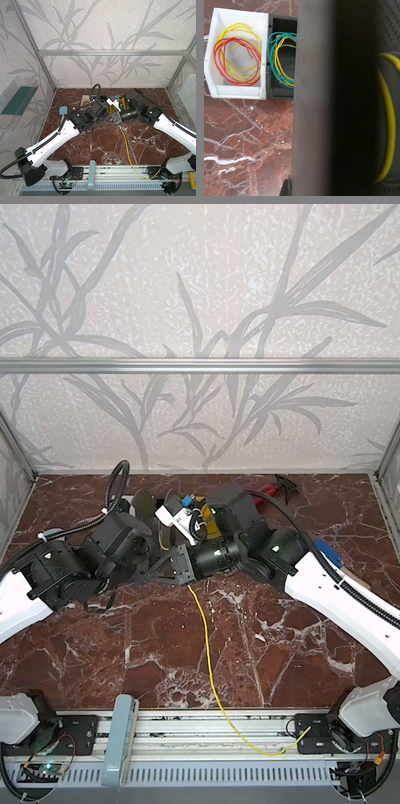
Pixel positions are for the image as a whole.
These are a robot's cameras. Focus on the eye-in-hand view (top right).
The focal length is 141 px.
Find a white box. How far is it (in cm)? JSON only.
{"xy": [237, 95], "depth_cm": 31.6}
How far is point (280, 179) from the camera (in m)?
0.319
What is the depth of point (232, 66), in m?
0.359
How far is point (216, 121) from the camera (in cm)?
33.2
